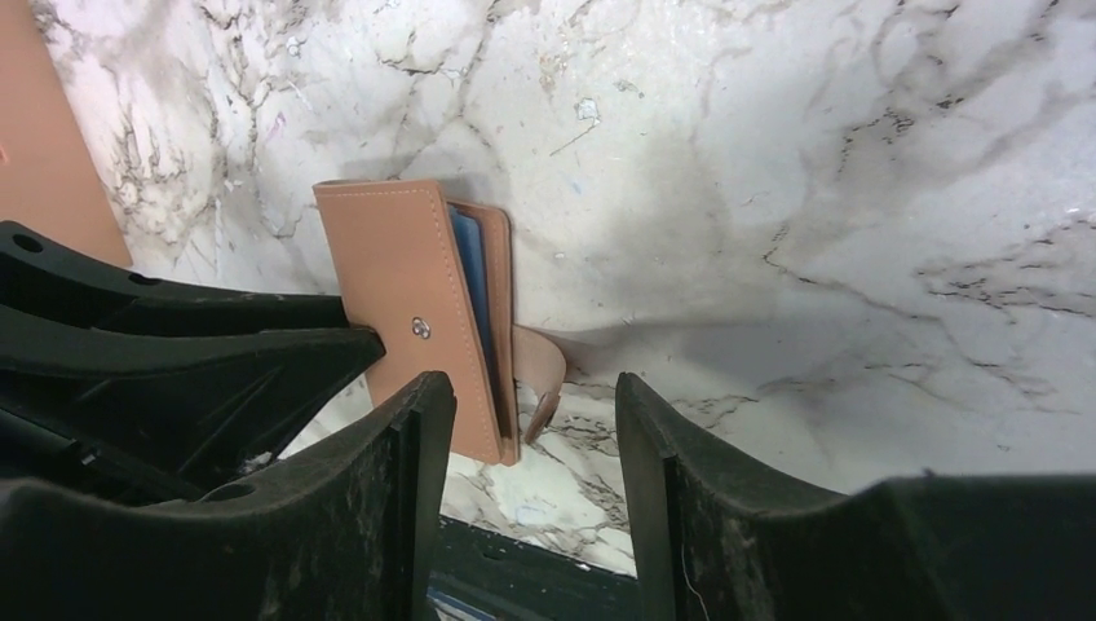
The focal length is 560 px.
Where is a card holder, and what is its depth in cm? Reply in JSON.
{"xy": [385, 219], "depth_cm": 18.6}
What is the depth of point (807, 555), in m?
0.044
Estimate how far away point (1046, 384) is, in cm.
11.1
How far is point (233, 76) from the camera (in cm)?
23.8
